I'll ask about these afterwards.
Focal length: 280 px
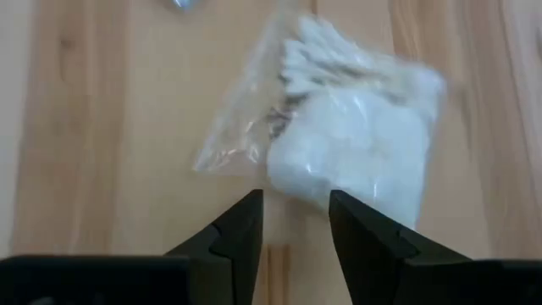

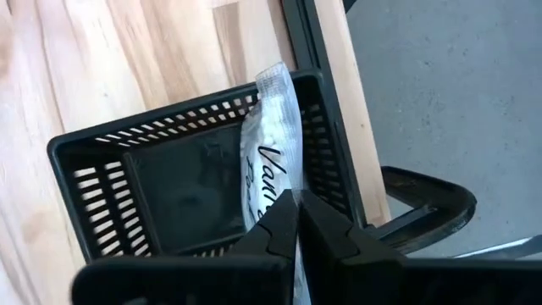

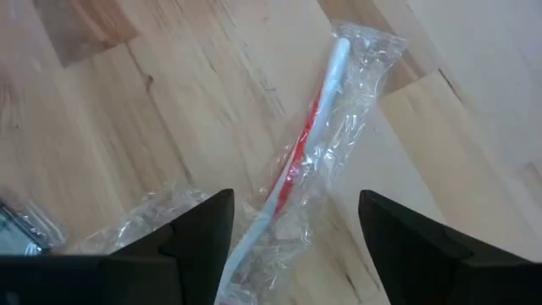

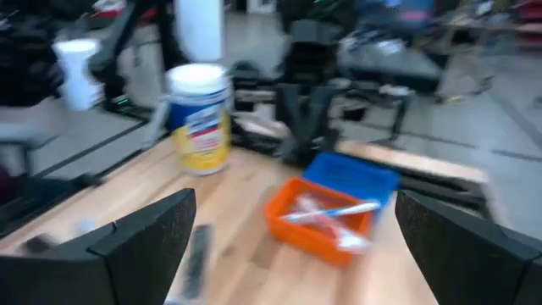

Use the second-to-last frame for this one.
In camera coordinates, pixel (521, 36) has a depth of 14.7 centimetres.
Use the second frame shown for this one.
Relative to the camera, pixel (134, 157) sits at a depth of 20.4 centimetres.
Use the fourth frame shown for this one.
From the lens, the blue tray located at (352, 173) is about 56.7 centimetres away.
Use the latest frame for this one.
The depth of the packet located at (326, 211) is 44.3 centimetres.
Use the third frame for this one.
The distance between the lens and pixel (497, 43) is 14.6 centimetres.
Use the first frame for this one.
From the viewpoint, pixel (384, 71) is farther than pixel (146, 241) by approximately 2.7 centimetres.
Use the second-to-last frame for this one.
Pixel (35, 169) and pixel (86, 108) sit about 3.6 centimetres from each other.
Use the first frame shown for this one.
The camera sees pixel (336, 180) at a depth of 11.6 centimetres.
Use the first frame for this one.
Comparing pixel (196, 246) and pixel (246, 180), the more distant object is pixel (246, 180).
